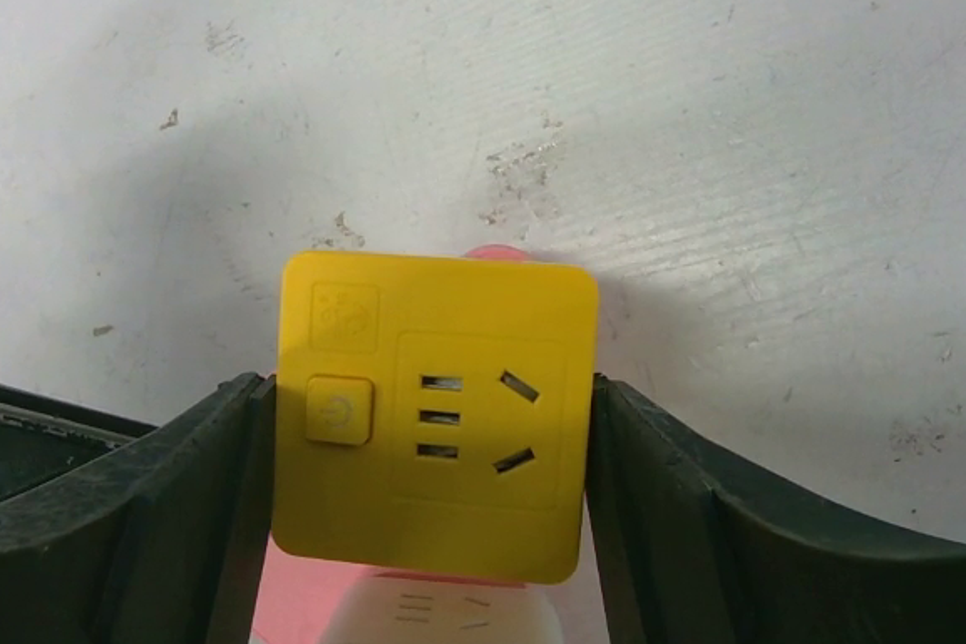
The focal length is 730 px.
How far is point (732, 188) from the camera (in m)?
0.198
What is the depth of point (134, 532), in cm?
7.9
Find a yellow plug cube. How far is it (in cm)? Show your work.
Pixel: (432, 345)
Endpoints: (423, 570), (442, 258)
Size in pixels = √((442 − 423)² + (570 − 258)²) = 313 px
Physical size ≈ 5.7 cm
Distance = focal length × physical size ÷ size in pixels = 730 × 5.7 ÷ 313 = 13.3 cm
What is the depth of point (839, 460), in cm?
18.5
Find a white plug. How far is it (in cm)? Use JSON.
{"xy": [432, 643], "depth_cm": 15.9}
